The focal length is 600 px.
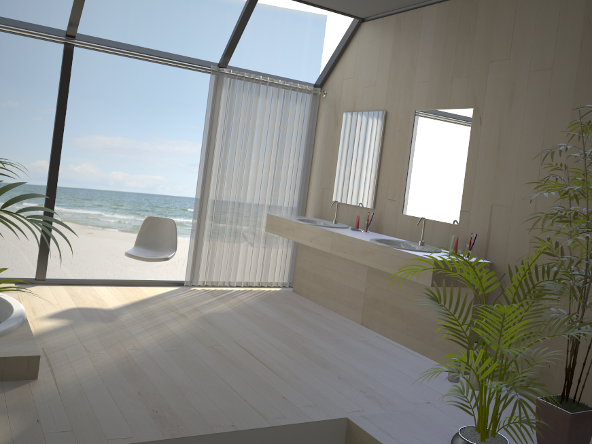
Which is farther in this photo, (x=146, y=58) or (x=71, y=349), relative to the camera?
(x=146, y=58)

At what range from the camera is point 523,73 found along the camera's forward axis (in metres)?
3.96

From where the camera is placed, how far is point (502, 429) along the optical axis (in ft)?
10.7

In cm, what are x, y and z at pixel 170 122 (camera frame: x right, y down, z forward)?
(-324, -259, 1550)

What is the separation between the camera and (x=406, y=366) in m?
4.16

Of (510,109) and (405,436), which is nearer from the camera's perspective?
(405,436)

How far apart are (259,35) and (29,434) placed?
1440 cm

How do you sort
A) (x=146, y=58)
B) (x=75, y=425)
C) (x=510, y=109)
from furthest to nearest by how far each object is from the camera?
(x=146, y=58) → (x=510, y=109) → (x=75, y=425)

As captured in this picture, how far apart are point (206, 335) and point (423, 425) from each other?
68.3 inches

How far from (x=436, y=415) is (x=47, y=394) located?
2.02 metres

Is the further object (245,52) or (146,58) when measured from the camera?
(245,52)

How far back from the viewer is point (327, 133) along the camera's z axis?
607cm

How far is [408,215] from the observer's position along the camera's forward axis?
4.91m

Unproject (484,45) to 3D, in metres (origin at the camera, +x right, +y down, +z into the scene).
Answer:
(1.38, -1.29, 4.27)

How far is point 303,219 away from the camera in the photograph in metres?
5.69

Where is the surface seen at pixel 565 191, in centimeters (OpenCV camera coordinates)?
(142, -16, 313)

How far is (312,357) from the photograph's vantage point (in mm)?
4103

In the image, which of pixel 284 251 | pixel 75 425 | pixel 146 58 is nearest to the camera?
pixel 75 425

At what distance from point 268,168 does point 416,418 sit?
3.24m

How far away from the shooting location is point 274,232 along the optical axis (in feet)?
19.0

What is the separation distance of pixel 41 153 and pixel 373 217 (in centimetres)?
1156

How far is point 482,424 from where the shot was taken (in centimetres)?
255

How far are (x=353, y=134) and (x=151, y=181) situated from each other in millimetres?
10790
